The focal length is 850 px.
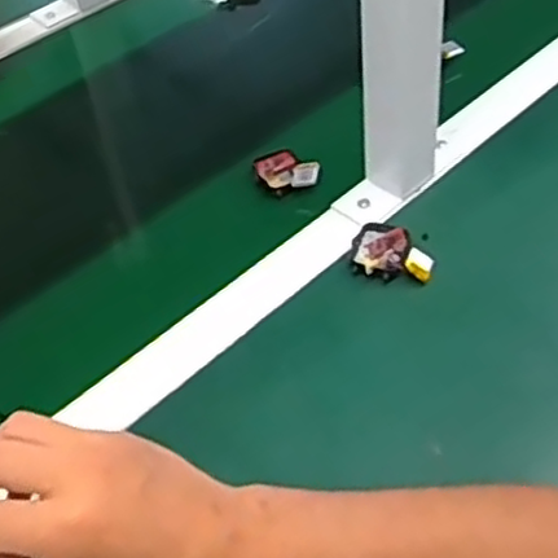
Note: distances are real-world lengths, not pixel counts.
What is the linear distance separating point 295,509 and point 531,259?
0.858 ft

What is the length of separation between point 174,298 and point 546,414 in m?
0.665

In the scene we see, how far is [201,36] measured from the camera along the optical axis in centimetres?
90.3

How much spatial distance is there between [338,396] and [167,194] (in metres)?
0.576

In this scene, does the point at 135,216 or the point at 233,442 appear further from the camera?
the point at 135,216

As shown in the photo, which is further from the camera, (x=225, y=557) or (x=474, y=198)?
(x=474, y=198)

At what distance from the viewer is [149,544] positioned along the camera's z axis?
0.390 metres

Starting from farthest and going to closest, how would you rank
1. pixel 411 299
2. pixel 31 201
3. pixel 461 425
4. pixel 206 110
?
1. pixel 31 201
2. pixel 206 110
3. pixel 411 299
4. pixel 461 425

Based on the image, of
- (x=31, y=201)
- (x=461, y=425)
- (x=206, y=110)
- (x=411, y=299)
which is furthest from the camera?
(x=31, y=201)

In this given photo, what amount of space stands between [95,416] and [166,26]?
1.594ft

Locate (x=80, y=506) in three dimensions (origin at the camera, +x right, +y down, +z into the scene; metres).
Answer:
(-0.084, 0.096, 0.379)

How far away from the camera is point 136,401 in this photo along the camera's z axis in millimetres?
565

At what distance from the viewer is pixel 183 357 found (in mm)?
579

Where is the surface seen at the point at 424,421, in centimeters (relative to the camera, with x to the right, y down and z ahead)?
(8.5, 8.3, 51.0)

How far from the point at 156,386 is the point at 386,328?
155mm

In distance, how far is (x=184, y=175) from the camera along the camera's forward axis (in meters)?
1.025

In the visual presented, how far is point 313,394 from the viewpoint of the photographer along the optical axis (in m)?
0.529

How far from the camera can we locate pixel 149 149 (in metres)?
1.005

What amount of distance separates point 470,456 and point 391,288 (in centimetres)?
12.9

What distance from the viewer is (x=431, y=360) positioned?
0.534m

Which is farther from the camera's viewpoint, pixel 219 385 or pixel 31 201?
pixel 31 201

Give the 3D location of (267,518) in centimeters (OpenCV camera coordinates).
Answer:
(-0.5, 11.0, 41.1)

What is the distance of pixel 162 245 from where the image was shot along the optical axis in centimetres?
107.9
